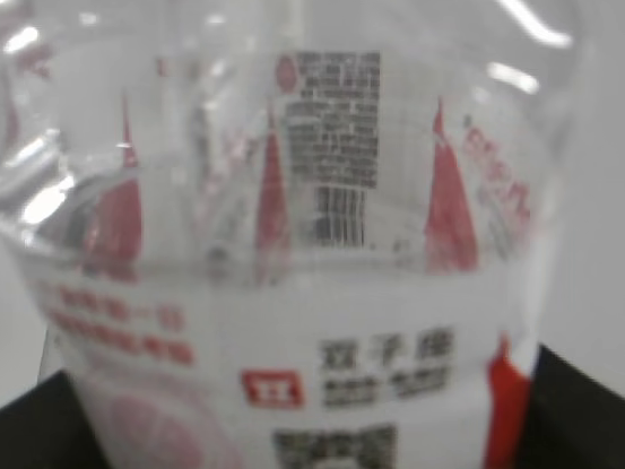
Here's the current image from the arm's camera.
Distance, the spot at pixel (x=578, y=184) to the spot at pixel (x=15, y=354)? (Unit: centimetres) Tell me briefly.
Around 32.5 cm.

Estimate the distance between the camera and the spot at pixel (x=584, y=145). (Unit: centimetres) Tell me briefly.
About 31.1 cm.

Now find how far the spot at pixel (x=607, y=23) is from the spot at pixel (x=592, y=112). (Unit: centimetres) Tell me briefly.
Approximately 5.9 cm.

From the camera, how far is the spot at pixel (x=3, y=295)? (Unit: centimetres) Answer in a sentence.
It's about 32.4 cm away.

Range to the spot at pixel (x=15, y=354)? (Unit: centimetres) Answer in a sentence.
It's about 31.5 cm away.

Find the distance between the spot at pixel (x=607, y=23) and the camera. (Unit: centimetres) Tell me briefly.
About 32.5 cm from the camera.

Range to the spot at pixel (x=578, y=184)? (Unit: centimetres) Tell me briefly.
Around 30.7 cm.

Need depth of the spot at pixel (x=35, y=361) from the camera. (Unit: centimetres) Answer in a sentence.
I'd estimate 31.4 cm.

